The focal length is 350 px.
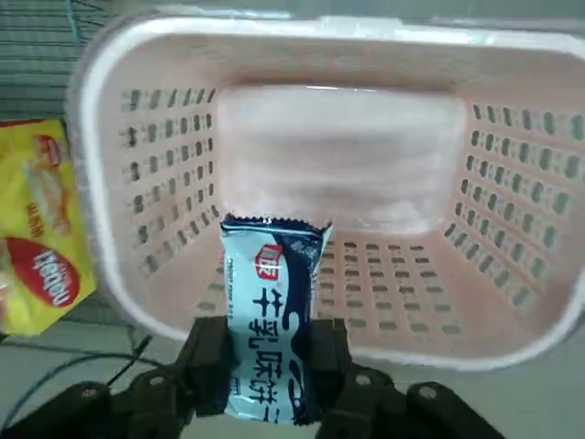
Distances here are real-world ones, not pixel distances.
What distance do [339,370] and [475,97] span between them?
0.280 metres

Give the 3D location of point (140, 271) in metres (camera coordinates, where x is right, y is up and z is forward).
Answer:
(-0.104, -0.032, 0.236)

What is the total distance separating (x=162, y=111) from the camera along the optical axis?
244 millimetres

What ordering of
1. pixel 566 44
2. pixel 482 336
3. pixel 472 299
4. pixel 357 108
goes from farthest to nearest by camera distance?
pixel 357 108, pixel 472 299, pixel 482 336, pixel 566 44

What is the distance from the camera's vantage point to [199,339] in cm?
11.8

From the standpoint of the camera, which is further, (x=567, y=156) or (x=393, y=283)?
(x=393, y=283)

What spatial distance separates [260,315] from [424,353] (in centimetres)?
15.6

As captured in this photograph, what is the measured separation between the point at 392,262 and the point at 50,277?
1.122 feet

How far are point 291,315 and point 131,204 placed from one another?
0.506ft

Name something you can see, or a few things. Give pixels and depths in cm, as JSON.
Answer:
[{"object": "white packet", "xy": [267, 315], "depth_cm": 11.8}, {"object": "pink basket", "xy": [430, 230], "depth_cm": 36.0}, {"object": "yellow packet", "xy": [39, 230], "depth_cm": 34.2}]

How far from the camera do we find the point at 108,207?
0.671 feet

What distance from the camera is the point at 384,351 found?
0.758 ft

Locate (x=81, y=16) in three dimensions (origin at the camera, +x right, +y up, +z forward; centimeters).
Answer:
(-19.9, 19.3, 32.7)

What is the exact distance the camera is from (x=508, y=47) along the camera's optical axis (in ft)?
0.529

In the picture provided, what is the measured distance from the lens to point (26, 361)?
472mm

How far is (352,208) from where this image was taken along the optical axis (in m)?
0.363

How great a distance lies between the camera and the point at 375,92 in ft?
1.058

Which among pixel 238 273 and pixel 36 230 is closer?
pixel 238 273
